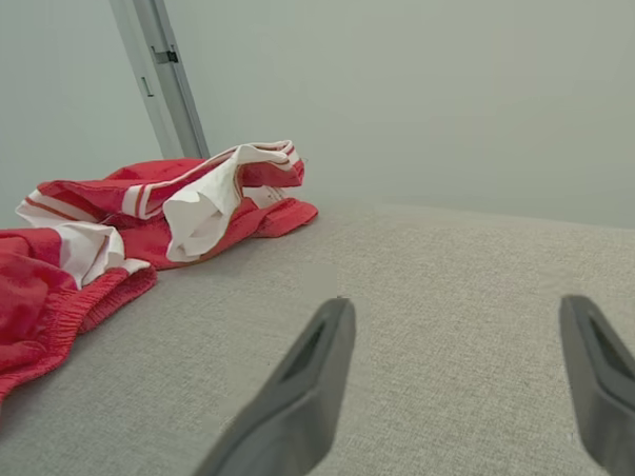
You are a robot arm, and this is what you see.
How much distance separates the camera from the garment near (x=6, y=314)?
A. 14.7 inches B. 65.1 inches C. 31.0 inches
A
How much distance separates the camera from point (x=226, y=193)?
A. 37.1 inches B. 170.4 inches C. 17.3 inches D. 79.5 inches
C
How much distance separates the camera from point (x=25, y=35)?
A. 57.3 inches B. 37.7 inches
B
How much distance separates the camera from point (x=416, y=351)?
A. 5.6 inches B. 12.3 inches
B
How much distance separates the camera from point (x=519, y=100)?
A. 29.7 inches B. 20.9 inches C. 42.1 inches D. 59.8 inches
A
